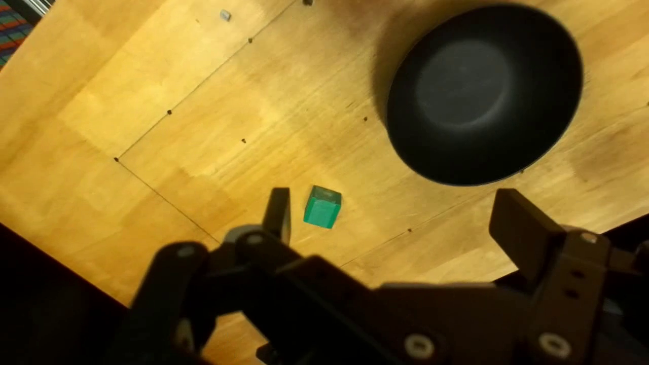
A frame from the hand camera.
(1) Quick one: is the green block under 10 cm wide?
Solution: yes
(2) How far does the camera sit from the bowl? (in cm) Roughly is fine. Answer in a sentence.
Solution: The camera sees the bowl at a depth of 40 cm.
(3) What's the distance from my viewpoint to the wooden table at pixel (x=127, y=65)? (in cm) Roughly is fine. Answer in a sentence.
Solution: Relative to the camera, the wooden table sits at a depth of 40 cm.
